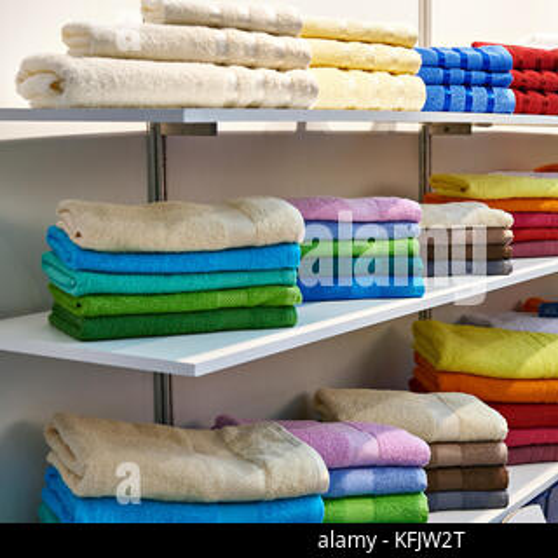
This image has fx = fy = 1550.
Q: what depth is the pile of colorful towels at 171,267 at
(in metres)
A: 1.92 metres
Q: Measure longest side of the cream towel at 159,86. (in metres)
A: 0.36 metres
